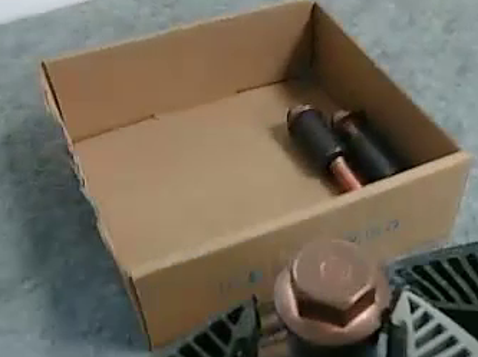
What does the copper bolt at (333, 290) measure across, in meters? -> ~0.019 m
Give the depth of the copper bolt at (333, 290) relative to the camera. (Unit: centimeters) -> ~11.1 cm
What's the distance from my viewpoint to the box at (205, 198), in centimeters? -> ~31.3 cm
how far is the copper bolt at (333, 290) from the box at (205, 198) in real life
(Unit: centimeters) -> ~21.0 cm
